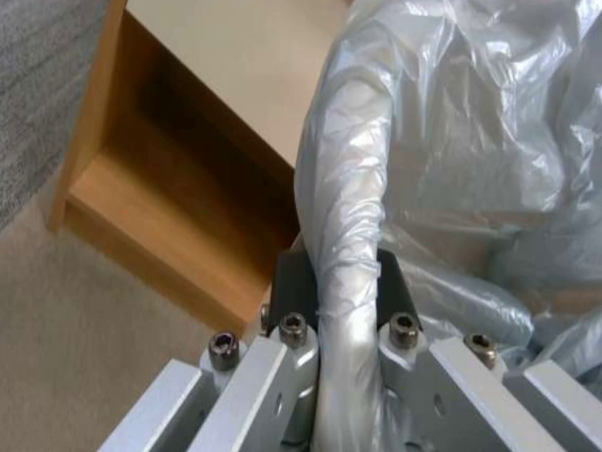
Prompt: Looking at this photo, would you say the point at (244, 29) is nearer to the camera than the point at (335, 191)? Answer yes or no.
Response: No.

Prompt: How far is it from the point at (88, 440) over to the point at (74, 190), in centimetres? No need to be exact. Tell me briefly.
Response: About 22 centimeters.

Prompt: Determine whether the point at (88, 440) is positioned at a distance of less than 60 centimeters from the camera. Answer yes or no.
Response: Yes.

Prompt: How long would a straight line from the point at (317, 145) to the point at (244, 29) be, in centimetres? No need to be exact. Answer in a sentence.
Response: That's roughly 22 centimeters.

Prompt: Tell me the distance from the camera to the point at (317, 145). Measure in centimetres. No need to be exact. Answer in a sentence.
Response: Its depth is about 13 centimeters.

Prompt: depth from camera for the point at (74, 190)
Measure in centimetres. No need to be exact. Answer in a sentence.
Response: I'd estimate 43 centimeters.

